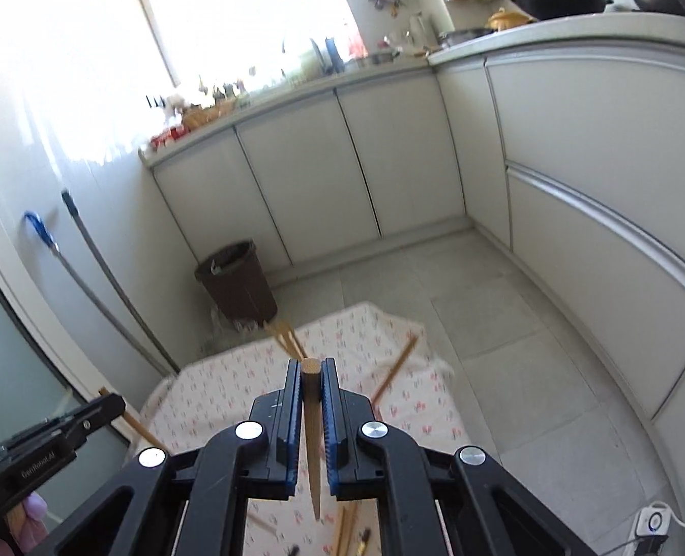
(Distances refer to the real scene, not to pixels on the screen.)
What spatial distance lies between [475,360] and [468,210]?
0.740 meters

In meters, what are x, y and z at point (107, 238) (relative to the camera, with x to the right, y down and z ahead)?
(-0.710, -0.133, 0.756)

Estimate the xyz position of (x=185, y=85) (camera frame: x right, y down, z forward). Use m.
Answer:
(-0.856, -1.121, 1.379)

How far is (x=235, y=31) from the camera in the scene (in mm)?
1292

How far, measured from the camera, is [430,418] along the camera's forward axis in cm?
41.3

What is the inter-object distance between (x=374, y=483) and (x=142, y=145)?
1.426 meters

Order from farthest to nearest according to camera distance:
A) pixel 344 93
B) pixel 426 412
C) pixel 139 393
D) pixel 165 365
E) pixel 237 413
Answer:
1. pixel 344 93
2. pixel 165 365
3. pixel 139 393
4. pixel 237 413
5. pixel 426 412

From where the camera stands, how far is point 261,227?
1.258 meters

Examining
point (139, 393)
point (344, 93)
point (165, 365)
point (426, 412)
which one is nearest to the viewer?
point (426, 412)

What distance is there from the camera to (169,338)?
93.9cm

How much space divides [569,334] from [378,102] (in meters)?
1.011

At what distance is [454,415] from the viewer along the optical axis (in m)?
0.406

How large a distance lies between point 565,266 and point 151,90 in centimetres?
184.9

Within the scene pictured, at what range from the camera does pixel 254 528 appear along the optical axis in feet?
1.042

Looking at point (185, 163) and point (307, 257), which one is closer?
point (185, 163)

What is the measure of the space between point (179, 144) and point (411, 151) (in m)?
0.909

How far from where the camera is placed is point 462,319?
92.3 centimetres

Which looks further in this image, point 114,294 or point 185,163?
point 185,163

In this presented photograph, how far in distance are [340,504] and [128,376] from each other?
67.2cm

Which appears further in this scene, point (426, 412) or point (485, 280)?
point (485, 280)

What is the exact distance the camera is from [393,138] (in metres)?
1.119

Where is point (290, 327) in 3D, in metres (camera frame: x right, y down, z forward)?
(-0.192, 0.182, 1.148)

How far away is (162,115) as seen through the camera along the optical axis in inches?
48.98
